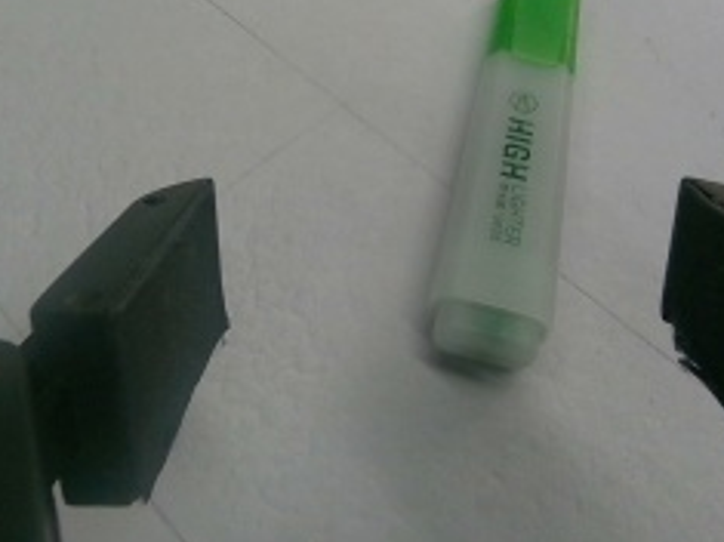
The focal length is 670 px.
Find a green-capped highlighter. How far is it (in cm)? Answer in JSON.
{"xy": [497, 269], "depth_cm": 13.8}
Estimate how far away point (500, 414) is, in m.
0.14
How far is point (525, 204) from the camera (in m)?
0.15
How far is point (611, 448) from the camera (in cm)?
13.4
